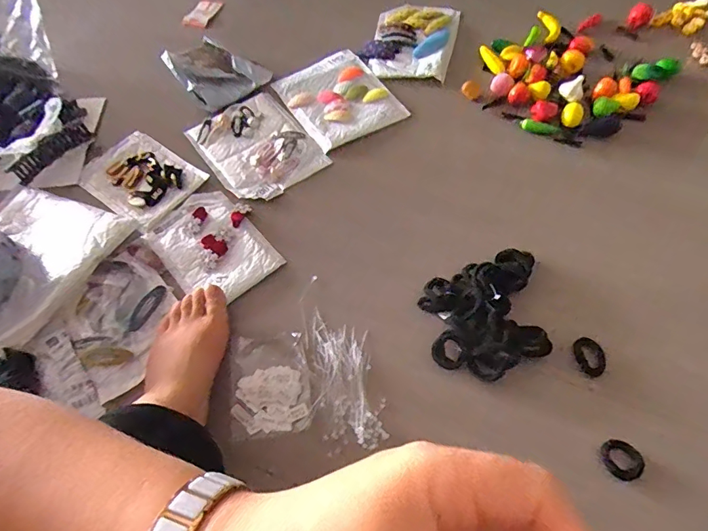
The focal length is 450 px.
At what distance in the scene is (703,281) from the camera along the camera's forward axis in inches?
22.44

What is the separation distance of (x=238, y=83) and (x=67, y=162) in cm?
29.7

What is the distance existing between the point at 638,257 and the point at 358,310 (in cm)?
37.5

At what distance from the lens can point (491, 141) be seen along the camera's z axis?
2.300 feet

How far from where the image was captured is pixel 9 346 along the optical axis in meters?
0.515

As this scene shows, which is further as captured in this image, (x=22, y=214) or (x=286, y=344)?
(x=22, y=214)

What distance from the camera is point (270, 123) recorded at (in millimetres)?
727

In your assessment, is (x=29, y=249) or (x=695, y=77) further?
(x=695, y=77)

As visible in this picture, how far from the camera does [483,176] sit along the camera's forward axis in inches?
26.63

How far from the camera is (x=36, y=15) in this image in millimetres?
853

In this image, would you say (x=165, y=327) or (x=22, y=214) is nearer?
(x=165, y=327)

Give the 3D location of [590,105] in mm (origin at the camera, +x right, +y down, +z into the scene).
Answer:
(375, -253, 726)

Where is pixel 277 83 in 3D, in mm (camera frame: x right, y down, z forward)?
(-131, -310, 778)

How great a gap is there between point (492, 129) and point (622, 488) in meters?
0.507

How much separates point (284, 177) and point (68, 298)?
0.324m

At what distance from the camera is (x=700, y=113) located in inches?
28.18

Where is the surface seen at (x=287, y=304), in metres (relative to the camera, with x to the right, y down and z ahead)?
(-0.082, 0.048, 0.559)

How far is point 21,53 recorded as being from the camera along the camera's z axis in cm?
82.3

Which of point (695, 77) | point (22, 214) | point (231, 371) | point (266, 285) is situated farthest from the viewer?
point (695, 77)

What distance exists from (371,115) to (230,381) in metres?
0.462

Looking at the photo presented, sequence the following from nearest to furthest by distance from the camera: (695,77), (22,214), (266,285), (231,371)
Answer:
(231,371)
(266,285)
(22,214)
(695,77)

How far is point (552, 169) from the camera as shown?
0.673 m

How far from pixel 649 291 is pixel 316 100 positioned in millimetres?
560
